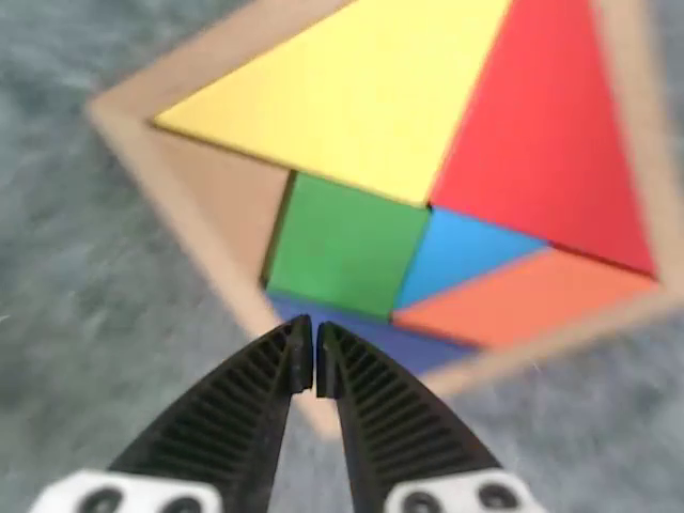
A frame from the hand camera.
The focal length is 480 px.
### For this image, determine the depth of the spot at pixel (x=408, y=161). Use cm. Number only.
12.2

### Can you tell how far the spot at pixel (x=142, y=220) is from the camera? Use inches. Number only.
5.4

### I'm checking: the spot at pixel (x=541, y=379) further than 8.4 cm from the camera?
yes

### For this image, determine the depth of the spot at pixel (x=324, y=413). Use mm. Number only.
164

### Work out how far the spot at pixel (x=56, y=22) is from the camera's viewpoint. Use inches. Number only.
4.5

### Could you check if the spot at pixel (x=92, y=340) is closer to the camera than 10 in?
yes

